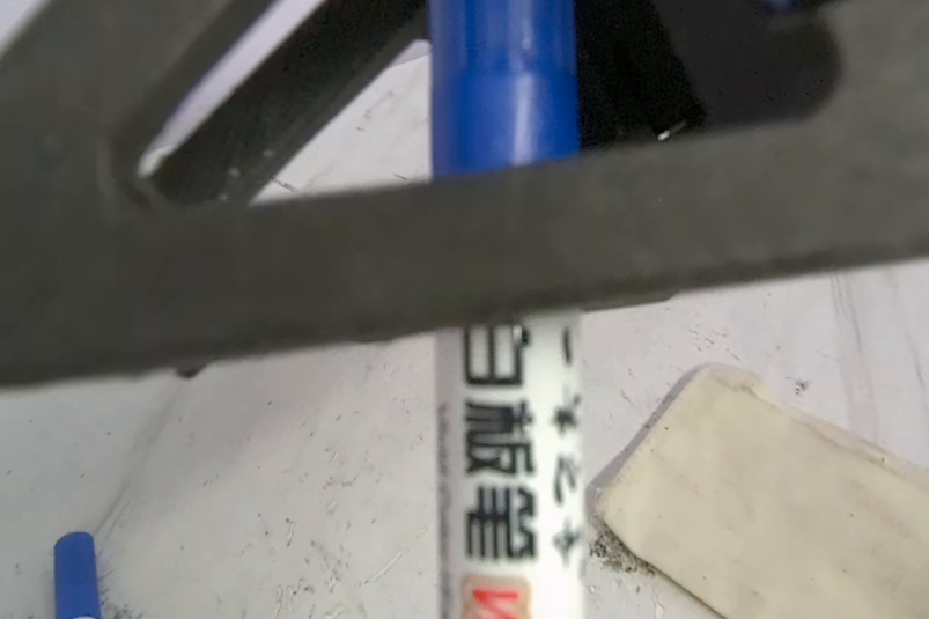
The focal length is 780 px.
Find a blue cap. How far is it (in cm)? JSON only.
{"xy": [73, 552], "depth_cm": 27.9}
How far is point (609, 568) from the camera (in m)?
0.317
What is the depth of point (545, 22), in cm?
6.7
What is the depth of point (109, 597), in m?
0.279
